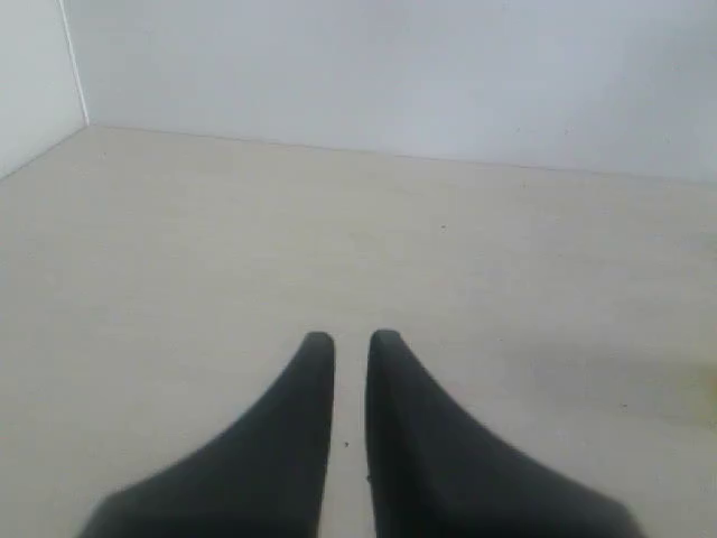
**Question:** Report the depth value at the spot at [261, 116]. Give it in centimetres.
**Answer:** 67.0 cm

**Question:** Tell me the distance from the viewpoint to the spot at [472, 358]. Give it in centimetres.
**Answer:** 38.4 cm

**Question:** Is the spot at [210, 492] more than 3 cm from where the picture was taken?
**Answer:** yep

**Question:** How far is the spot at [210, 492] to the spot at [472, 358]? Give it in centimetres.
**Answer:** 34.6 cm

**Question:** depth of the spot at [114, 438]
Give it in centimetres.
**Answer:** 31.8 cm

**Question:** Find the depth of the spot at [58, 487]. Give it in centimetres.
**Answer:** 29.2 cm

